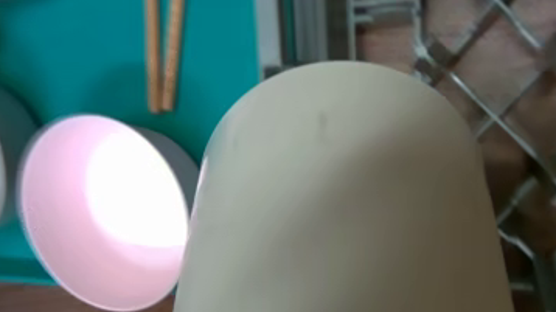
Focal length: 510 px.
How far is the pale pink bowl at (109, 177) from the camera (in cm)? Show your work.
Physical size ~ 11.7 cm
Edge pixels: (83, 301), (121, 123)
Size in the image = sqrt((121 - 83)**2 + (301 - 123)**2) = 182 px
Depth = focal length * physical size / size in the image = 510 * 11.7 / 182 = 32.8 cm
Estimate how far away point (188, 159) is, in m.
0.32
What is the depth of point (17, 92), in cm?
35.6
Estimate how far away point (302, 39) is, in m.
0.22
